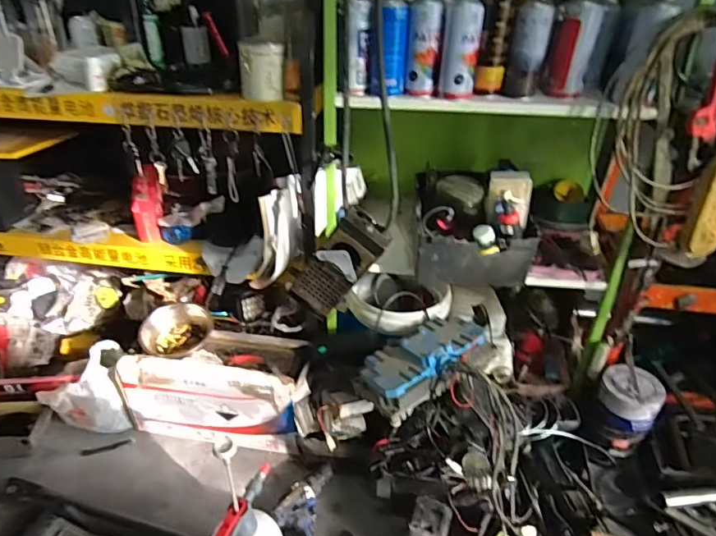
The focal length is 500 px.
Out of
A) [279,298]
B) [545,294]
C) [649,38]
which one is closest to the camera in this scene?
[649,38]

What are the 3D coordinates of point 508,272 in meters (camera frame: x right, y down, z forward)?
(0.312, 0.011, 1.047)

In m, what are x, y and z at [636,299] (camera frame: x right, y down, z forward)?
(0.601, 0.069, 1.097)

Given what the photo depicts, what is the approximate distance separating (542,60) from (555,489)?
0.851 meters

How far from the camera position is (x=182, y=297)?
1.329 meters

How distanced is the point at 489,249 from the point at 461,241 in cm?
6.0

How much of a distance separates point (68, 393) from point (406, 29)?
3.624 ft

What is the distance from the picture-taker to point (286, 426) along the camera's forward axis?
114.0 cm

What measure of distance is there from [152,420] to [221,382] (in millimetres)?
263

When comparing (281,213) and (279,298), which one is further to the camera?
(279,298)

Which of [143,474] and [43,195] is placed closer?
[143,474]

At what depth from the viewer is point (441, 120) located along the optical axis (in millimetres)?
1253

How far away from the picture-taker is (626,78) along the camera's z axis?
884 millimetres

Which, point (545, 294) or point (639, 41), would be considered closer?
point (639, 41)

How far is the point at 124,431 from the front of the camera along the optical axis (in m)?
1.263

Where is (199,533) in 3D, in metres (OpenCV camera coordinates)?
(-0.343, 0.572, 1.041)

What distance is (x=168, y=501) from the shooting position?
1107mm

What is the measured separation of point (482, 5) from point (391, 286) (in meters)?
0.730

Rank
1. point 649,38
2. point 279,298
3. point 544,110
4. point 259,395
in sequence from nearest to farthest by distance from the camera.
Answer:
point 649,38 → point 544,110 → point 259,395 → point 279,298

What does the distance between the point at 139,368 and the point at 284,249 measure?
0.454 meters

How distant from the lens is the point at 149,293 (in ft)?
4.345

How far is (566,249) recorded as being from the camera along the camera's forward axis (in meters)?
1.187

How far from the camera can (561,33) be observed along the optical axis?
90.8 centimetres
